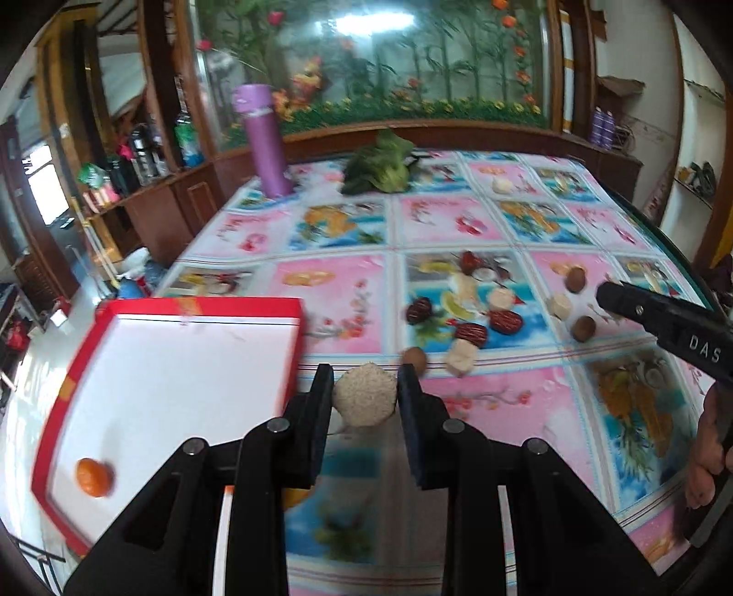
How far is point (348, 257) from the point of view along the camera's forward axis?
0.304 meters

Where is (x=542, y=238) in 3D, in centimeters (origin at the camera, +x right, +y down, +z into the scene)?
(22.5, -8.1, 29.7)

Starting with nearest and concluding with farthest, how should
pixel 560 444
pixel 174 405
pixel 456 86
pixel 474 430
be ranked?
pixel 474 430
pixel 560 444
pixel 174 405
pixel 456 86

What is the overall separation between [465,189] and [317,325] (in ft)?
1.112

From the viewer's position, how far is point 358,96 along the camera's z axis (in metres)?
1.052

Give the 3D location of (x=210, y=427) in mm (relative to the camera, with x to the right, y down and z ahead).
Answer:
(-110, 90, 167)

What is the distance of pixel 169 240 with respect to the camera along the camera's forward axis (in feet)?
4.216

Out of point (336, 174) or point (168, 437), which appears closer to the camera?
point (168, 437)

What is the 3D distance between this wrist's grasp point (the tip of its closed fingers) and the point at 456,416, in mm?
80

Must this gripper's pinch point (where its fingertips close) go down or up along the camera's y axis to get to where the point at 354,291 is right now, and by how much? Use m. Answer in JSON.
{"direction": "up", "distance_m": 0.045}

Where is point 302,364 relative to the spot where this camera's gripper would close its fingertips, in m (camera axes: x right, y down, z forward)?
(-0.047, 0.013, 0.081)

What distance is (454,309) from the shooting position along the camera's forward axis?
0.767 feet

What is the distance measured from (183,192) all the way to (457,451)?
5.031ft

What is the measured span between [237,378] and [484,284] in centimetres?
23.2

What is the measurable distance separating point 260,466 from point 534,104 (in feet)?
5.347

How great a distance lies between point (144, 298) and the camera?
0.773ft

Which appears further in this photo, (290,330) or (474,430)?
(290,330)

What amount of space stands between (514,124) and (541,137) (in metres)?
0.154

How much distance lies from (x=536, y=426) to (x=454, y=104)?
1.382 m

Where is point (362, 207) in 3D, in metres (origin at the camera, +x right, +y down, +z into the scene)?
(-0.001, -0.138, 0.395)

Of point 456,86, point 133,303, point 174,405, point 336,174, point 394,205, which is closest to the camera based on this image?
point 174,405

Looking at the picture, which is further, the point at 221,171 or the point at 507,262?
the point at 221,171

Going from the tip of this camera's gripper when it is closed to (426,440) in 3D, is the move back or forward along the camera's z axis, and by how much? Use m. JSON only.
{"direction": "back", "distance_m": 0.058}

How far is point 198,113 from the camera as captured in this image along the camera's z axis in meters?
0.965

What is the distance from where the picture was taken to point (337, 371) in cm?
20.3

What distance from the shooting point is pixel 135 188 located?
111.0 cm

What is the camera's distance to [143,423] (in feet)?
0.531
